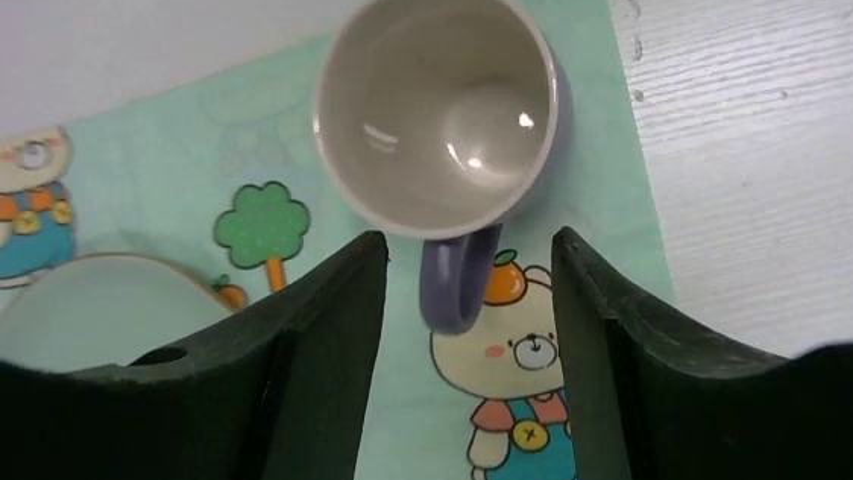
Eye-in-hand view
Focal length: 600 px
Give the distance from the end effector fingertips to the mint-green placemat at pixel (163, 163).
Answer:
~0.245 m
Are my fingertips within 0.6 m of the plate at pixel (107, 307)? Answer yes or no.
Answer:
yes
